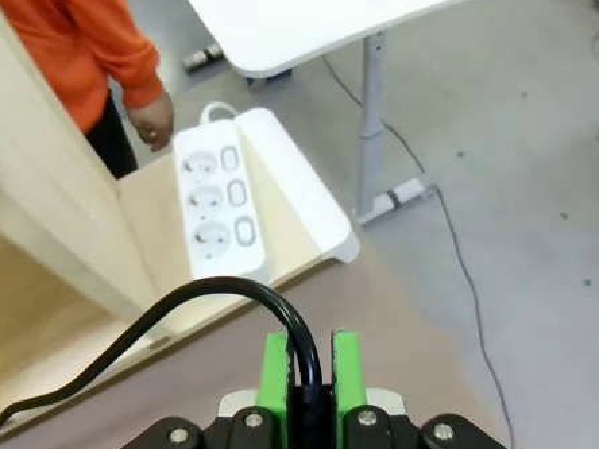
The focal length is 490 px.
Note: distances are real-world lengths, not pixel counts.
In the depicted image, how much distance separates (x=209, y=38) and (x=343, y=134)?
0.78m

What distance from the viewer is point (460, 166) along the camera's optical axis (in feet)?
5.23

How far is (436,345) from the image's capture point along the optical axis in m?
0.47

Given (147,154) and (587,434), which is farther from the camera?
(147,154)

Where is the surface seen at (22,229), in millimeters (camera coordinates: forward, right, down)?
(223, -142, 2)

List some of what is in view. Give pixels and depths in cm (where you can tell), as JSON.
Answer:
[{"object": "power strip", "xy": [223, 205], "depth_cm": 45.6}, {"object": "cable", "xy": [225, 285]}]

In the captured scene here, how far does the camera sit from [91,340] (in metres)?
0.43

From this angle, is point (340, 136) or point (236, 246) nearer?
point (236, 246)

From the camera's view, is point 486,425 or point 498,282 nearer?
point 486,425

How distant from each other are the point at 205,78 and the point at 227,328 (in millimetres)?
1574

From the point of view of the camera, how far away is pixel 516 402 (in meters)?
1.22

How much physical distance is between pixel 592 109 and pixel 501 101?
407 mm

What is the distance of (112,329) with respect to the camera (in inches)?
17.03

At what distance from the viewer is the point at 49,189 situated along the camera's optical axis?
0.891ft

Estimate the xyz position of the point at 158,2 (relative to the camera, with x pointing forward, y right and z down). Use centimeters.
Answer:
(216.9, -69.2, -109.6)

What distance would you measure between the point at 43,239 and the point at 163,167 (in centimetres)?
30.3

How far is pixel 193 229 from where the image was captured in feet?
1.48

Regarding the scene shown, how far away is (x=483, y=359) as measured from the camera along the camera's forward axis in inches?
50.84
